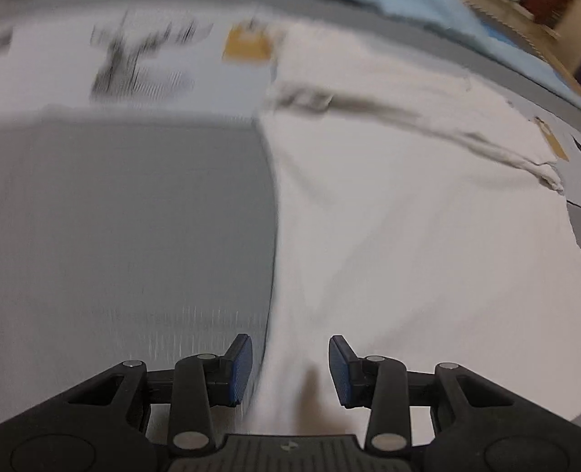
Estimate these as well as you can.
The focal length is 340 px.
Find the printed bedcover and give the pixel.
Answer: (x=143, y=67)
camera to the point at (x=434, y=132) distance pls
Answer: 39.9 cm.
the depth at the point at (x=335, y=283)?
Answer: 25.5 cm.
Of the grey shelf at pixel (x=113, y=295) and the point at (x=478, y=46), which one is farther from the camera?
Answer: I don't see the grey shelf anywhere in the frame.
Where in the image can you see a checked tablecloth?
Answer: There isn't a checked tablecloth in this view.
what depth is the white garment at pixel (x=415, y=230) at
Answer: 29.7 cm.
